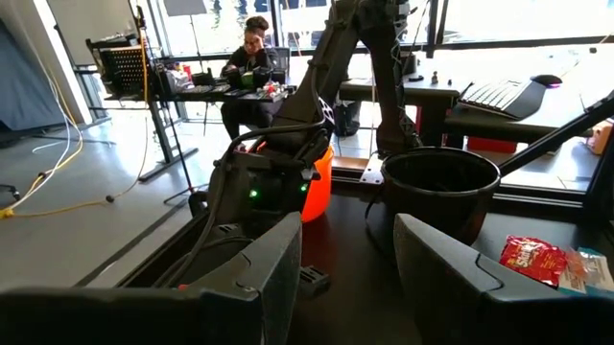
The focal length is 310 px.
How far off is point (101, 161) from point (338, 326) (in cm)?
364.8

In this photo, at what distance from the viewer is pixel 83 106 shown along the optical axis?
3.952 metres

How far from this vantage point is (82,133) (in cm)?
407.7

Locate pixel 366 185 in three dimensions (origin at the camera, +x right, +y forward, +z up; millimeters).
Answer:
(132, 717, -23)

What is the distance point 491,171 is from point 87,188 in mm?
3220

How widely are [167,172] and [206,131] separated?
0.904 meters

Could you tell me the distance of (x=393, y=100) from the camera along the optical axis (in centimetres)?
56.9

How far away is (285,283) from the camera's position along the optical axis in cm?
8.2

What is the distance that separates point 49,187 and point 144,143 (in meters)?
1.030

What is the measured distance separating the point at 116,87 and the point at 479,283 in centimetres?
278.0

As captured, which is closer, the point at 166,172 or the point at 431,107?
the point at 431,107

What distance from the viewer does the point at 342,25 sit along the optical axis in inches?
16.12

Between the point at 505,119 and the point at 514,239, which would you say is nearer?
the point at 514,239

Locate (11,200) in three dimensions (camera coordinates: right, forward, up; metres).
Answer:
(-2.554, 2.632, -0.216)

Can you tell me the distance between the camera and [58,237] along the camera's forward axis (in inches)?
84.75

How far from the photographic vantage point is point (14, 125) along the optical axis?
3654mm

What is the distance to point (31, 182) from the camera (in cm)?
293.9

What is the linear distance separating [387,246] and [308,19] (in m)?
3.100

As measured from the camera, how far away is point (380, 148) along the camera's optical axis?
25.66 inches

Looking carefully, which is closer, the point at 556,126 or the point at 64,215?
the point at 556,126

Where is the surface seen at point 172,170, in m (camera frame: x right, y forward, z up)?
(-1.309, 2.950, 0.052)

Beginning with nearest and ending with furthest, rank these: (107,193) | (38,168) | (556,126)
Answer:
(556,126) < (107,193) < (38,168)

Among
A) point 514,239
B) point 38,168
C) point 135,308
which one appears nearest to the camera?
point 135,308
